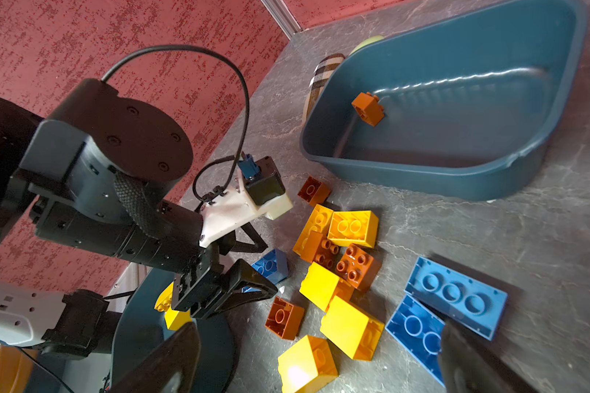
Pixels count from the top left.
If this picture were rotated 180 degrees, would the yellow brick located at (350, 327) end up to the right or left of the blue lego located at (457, 295)?
Right.
If the blue lego located at (457, 295) were shoved to the left across the picture, would it head toward the edge or the middle?
The middle.
